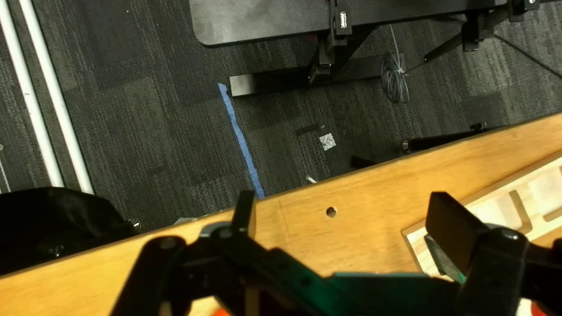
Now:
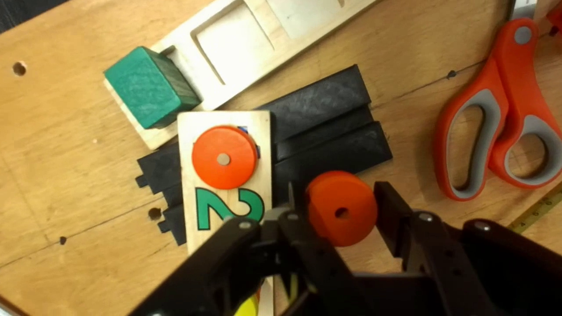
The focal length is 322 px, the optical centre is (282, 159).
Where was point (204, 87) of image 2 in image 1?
hidden
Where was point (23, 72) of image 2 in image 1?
[333, 215]
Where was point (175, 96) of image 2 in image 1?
hidden
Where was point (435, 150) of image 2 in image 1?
out of view
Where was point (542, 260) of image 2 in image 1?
on the gripper
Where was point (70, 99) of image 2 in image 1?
[365, 239]
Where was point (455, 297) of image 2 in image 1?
on the gripper
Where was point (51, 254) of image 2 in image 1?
out of view
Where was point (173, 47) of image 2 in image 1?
hidden
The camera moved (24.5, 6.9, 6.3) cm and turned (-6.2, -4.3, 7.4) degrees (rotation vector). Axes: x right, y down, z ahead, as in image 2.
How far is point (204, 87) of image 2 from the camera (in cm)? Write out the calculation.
Match in image 1: hidden, so can't triangulate
Estimated depth: about 20.9 cm
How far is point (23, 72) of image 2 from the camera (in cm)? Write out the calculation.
Match in image 1: (333, 215)
Lens distortion: small
Corrected for the turn = (333, 215) rotated by (6.2, 4.3, -7.4) degrees = (362, 172)
Parallax in x = 362 - 23 = 339 px
Pixels from centre = 362 - 282 = 80 px
Depth = (focal length * move right - pixels from centre * move ahead) / parallax = (322 * 24.5 - 80 * 6.3) / 339 = (7889 - 504) / 339 = 7385 / 339 = 21.8 cm
